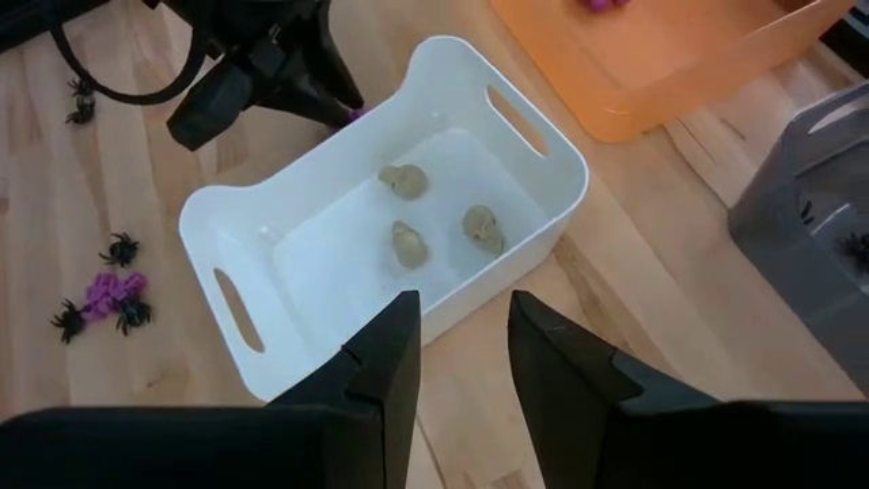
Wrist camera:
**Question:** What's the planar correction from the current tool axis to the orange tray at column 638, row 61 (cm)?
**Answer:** right by 14 cm, up by 7 cm

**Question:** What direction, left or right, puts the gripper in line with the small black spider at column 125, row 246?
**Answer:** left

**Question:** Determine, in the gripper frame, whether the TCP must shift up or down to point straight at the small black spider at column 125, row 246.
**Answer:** down

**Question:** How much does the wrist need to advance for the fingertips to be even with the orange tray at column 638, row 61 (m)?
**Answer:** 0.25 m

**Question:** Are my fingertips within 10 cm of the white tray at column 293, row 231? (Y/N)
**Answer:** N

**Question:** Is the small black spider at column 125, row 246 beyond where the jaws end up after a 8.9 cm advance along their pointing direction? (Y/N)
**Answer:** Y

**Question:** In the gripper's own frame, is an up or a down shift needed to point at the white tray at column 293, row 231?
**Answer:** down

